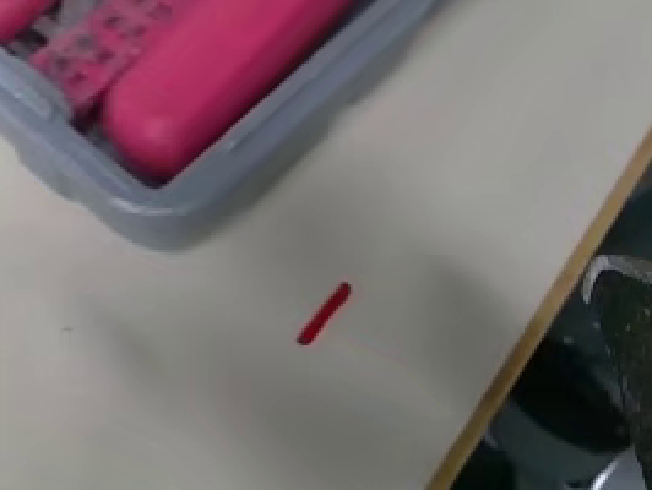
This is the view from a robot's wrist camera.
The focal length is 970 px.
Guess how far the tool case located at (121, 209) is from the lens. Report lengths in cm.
~16.7 centimetres

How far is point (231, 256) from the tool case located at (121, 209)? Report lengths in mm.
~29 millimetres

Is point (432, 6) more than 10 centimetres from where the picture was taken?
Yes

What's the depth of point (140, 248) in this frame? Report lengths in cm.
~18.5 centimetres

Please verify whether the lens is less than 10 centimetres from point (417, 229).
No

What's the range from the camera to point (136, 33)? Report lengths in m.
~0.190 metres

